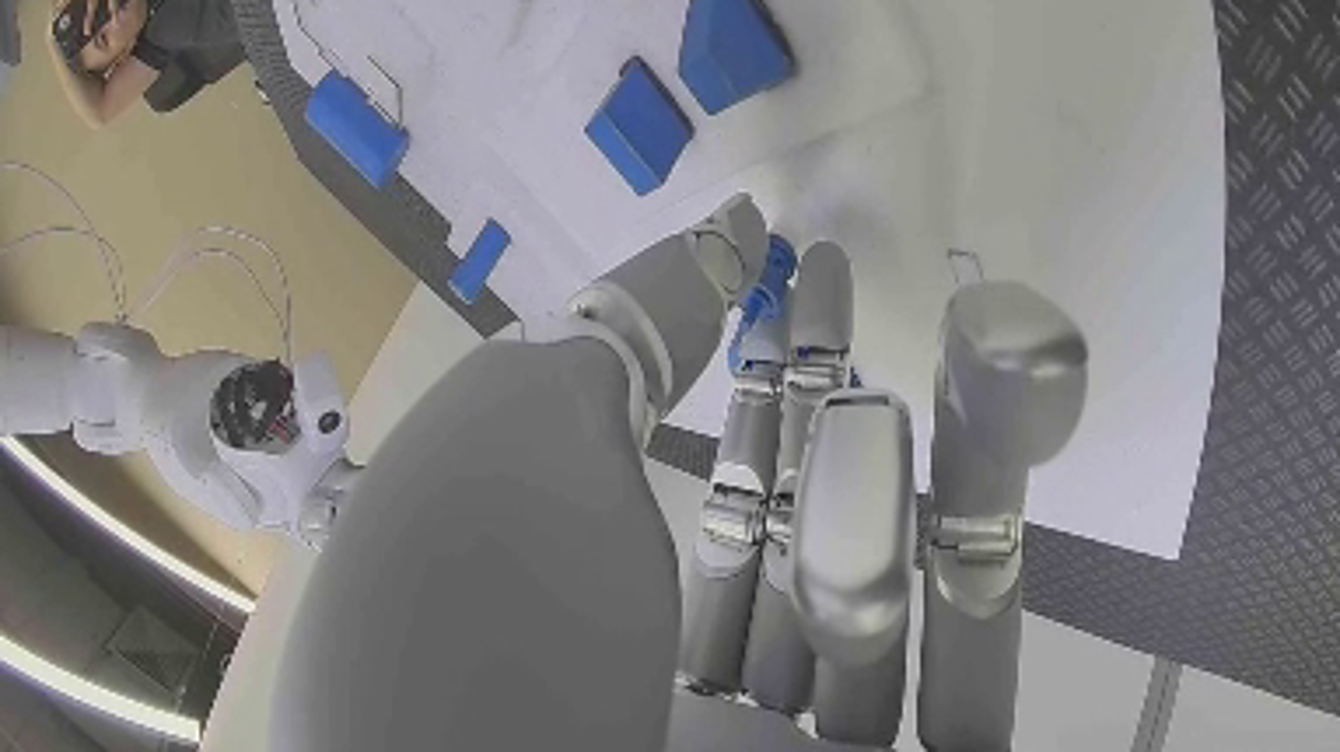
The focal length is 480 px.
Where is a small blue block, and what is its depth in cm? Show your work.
Pixel: (642, 127)
Endpoints: (611, 93), (669, 163)
Apparent size = √((669 − 611)² + (163 − 93)²) = 91 px
Physical size ≈ 2.0 cm
Distance = focal length × physical size ÷ apparent size = 480 × 2.0 ÷ 91 = 10.5 cm
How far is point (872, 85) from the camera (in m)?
0.08
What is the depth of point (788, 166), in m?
0.11
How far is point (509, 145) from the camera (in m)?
0.19
